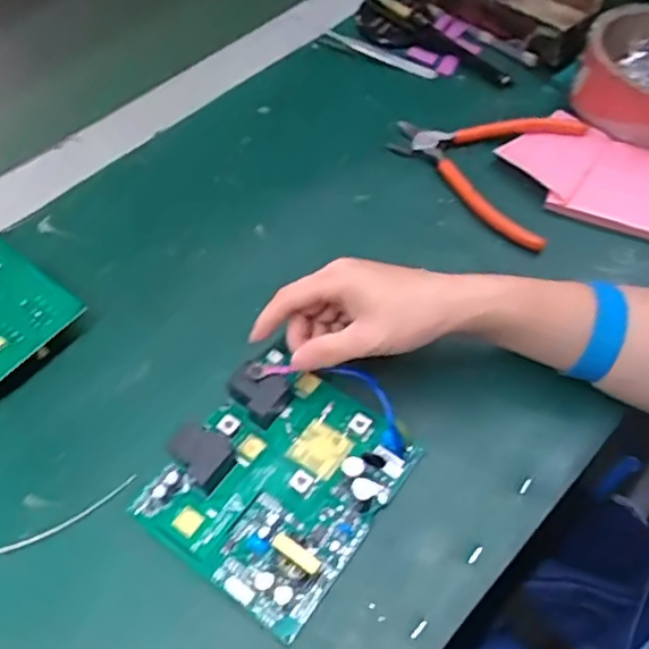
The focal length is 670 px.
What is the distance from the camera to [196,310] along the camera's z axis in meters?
0.44

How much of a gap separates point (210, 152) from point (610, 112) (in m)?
0.32

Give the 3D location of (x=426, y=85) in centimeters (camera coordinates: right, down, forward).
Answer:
(9.0, -21.2, 59.5)

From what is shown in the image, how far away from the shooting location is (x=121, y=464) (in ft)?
1.26

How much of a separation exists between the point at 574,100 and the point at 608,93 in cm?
3.7

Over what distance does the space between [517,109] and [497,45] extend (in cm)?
7.1

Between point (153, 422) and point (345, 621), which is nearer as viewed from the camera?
point (345, 621)

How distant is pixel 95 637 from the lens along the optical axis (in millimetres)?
335

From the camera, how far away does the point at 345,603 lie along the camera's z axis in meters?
0.34

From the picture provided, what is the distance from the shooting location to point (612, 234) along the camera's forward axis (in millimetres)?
487

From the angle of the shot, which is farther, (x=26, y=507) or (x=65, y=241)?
(x=65, y=241)

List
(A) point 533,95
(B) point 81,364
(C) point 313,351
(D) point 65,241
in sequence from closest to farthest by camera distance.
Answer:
(C) point 313,351 < (B) point 81,364 < (D) point 65,241 < (A) point 533,95

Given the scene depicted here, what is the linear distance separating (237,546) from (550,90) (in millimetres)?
474

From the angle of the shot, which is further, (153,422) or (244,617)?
(153,422)

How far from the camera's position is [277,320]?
0.39 metres

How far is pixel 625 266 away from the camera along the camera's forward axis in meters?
0.49

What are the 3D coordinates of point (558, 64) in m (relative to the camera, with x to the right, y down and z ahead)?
(0.208, -0.231, 0.595)

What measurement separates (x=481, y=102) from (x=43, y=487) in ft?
1.53

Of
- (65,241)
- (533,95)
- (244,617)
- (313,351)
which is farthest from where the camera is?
(533,95)

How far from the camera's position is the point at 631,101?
1.708ft

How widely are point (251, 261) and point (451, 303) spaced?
0.15 m

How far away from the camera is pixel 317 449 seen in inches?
15.17

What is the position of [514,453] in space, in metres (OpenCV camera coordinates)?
(0.112, 0.076, 0.393)
